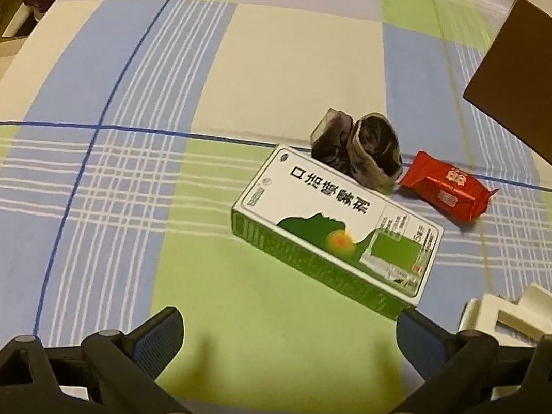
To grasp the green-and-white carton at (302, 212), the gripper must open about 6.0 centimetres.
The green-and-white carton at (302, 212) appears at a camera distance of 21.3 centimetres.
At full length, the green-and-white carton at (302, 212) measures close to 11.3 centimetres.
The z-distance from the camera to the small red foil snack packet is 24.1 centimetres.
